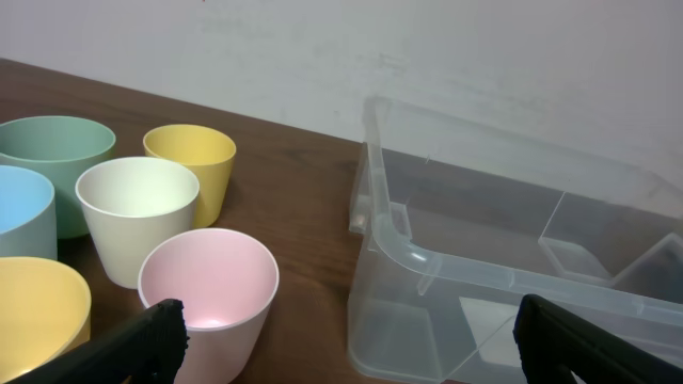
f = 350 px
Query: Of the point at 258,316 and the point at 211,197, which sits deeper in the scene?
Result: the point at 211,197
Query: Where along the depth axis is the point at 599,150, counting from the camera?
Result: 623 mm
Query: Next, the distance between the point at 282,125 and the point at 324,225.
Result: 264 mm
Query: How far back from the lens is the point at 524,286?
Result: 183 mm
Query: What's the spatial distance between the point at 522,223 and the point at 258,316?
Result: 414 mm
